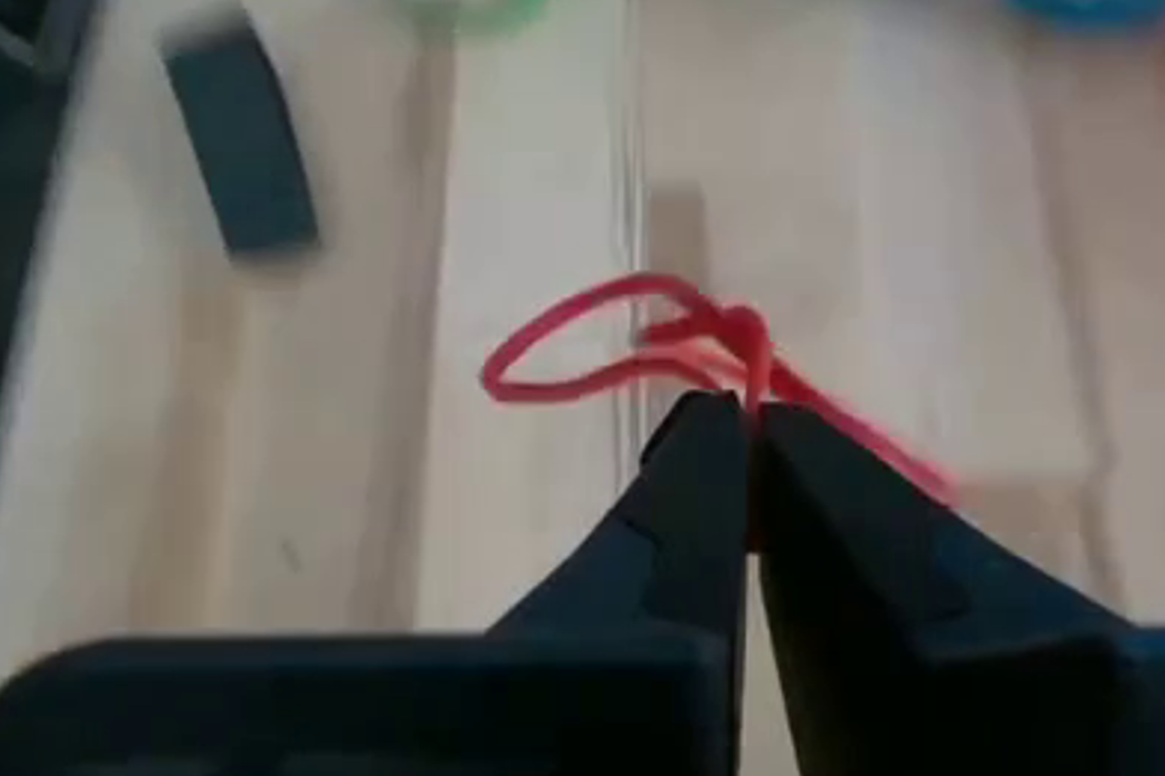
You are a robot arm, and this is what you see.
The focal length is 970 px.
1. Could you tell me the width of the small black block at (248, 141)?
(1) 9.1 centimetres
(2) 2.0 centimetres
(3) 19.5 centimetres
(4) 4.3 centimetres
2
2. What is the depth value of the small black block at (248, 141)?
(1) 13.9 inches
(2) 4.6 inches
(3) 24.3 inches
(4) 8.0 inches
4
